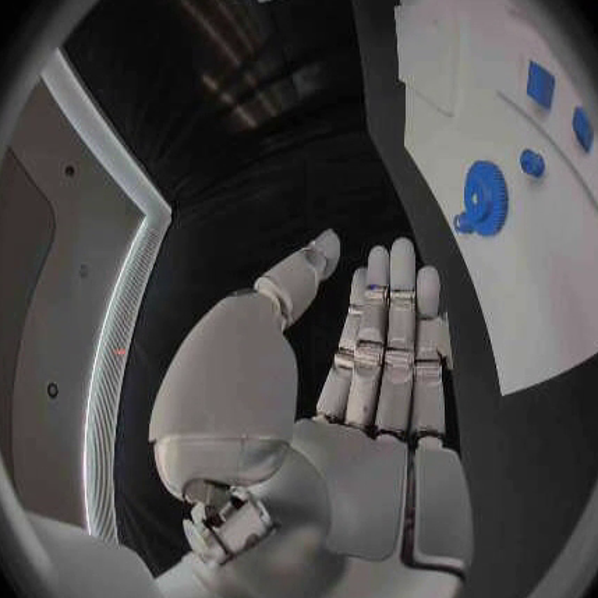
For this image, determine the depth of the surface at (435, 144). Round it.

20 cm.

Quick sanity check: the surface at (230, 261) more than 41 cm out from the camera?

Yes.

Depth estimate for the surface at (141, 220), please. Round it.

117 cm.

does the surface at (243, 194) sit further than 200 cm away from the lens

No.

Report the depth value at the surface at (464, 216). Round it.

15 cm.

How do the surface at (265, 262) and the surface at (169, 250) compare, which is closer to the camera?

The surface at (265, 262).

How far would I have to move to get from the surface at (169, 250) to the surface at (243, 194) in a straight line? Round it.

63 cm.

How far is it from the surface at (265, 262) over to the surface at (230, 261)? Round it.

20 cm.

